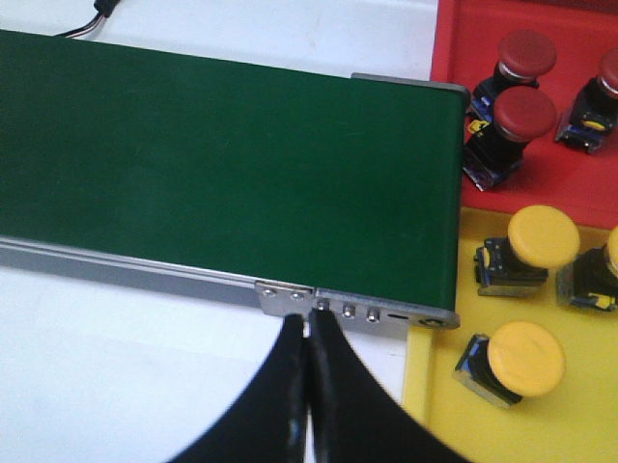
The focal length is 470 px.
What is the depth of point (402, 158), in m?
0.29
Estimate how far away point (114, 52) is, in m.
0.33
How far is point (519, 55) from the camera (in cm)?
31.6
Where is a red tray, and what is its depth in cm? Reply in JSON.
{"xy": [572, 180], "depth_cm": 36.2}
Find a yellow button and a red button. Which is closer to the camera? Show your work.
Yellow button: pixel (524, 352), depth: about 24.0 cm
Red button: pixel (526, 52), depth: about 31.7 cm
Depths: 24.0 < 31.7
Closer: yellow button
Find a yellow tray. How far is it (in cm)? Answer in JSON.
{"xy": [567, 424], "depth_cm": 29.3}
